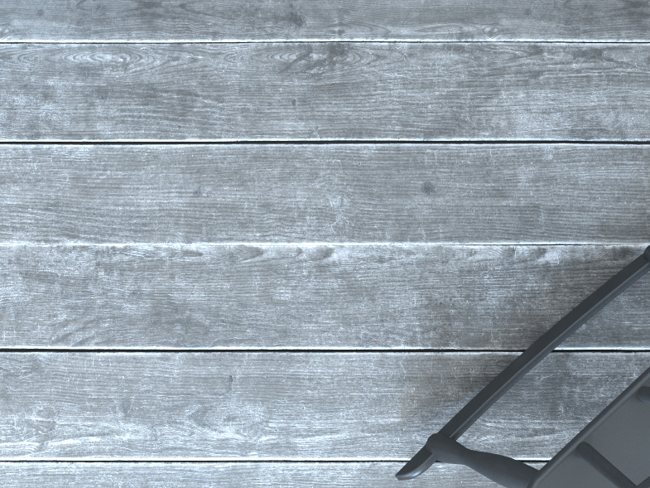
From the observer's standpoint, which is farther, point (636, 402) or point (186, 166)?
point (186, 166)

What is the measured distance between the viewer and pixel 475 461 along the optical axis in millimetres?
1063

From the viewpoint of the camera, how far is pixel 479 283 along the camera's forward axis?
1238 mm

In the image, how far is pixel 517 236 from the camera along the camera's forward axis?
1237mm

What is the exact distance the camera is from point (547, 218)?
4.06 feet

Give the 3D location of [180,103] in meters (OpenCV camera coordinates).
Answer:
(-0.25, -0.24, 1.22)

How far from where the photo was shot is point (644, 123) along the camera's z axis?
4.04 ft

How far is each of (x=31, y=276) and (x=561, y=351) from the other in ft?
2.90

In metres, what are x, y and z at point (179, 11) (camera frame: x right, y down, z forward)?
(-0.25, -0.40, 1.21)

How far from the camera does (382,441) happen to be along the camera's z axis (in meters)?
1.24

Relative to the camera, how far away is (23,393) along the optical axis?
1232 millimetres

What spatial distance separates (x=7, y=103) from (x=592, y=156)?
100 cm

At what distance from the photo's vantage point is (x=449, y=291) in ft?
4.06

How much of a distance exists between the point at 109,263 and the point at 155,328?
0.13m

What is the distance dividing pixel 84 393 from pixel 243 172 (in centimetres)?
44

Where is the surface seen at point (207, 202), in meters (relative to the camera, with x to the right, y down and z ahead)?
(-0.20, -0.07, 1.23)

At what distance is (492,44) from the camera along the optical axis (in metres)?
1.22

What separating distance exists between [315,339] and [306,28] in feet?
1.71

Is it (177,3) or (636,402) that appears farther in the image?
(177,3)

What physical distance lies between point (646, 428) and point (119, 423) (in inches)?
31.1
